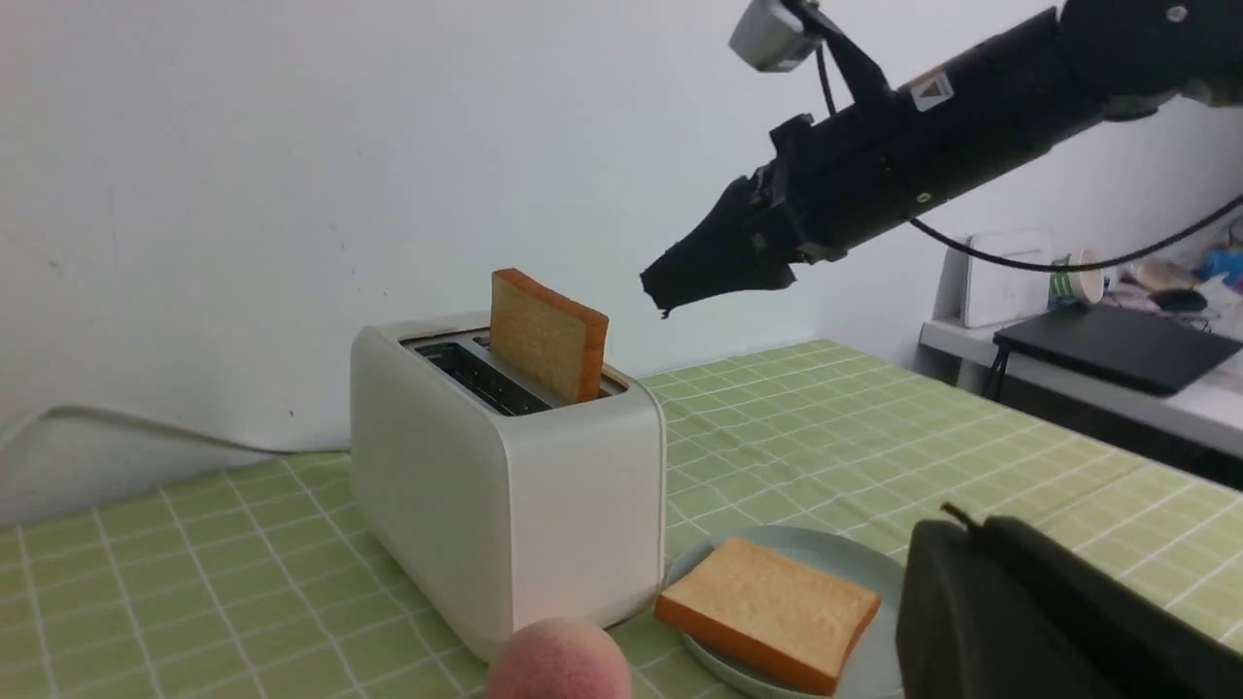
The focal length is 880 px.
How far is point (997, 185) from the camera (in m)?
1.38
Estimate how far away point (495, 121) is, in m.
0.85
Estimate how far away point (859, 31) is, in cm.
110.6
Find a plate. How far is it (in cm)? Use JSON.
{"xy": [826, 551], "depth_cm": 68.1}
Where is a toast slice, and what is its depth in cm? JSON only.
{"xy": [779, 615], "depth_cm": 56.5}
